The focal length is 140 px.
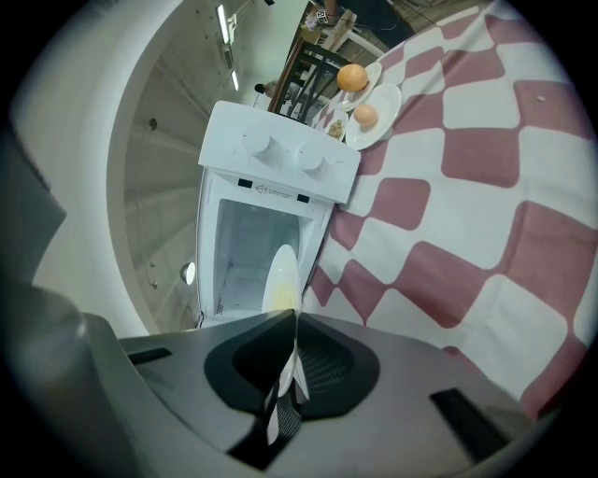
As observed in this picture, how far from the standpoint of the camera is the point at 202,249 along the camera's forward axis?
23.0cm

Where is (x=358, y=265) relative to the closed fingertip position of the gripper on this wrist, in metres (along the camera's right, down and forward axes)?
(0.102, -0.010, 0.102)

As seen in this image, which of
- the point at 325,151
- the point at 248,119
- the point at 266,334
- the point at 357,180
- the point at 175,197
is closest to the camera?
the point at 266,334

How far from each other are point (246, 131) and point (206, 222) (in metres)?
0.16

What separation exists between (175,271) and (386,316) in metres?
4.84

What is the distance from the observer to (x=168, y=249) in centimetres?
291.4

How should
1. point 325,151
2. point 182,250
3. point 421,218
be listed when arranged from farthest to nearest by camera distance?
point 182,250, point 325,151, point 421,218

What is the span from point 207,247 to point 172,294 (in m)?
4.62

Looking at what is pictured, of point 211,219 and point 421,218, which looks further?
point 211,219

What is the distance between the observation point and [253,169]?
0.18m

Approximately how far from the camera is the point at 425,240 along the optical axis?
0.389 feet

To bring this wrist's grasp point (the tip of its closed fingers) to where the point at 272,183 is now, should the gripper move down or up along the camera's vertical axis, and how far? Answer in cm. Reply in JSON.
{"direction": "up", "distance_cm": 13.9}

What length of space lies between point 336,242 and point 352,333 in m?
0.21

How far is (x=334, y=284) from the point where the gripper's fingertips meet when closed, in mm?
171

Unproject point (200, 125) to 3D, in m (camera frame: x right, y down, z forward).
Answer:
(-2.712, -3.152, 2.810)

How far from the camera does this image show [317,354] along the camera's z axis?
0.08 metres

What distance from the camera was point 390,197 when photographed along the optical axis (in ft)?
0.55

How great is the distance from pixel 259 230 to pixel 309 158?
0.37 metres

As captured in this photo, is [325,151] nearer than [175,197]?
Yes

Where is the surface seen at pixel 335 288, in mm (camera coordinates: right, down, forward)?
(71, 93, 249)

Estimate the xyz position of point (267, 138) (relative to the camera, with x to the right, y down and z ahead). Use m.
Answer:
(-0.039, -0.129, 0.158)

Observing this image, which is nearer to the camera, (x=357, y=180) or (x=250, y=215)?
(x=357, y=180)

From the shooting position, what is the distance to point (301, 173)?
0.20 meters

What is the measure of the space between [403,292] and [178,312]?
5.34 metres

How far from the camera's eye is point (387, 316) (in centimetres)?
14.3

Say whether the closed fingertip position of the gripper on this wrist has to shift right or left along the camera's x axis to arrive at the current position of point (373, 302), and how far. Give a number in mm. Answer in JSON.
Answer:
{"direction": "right", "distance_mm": 109}

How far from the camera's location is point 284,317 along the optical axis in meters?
0.09
